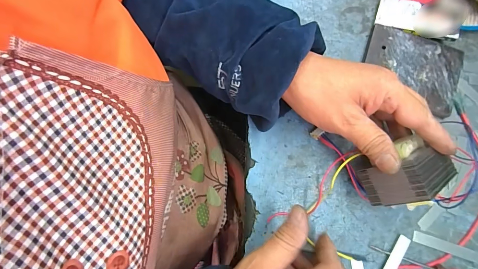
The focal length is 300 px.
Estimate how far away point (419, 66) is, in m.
0.331
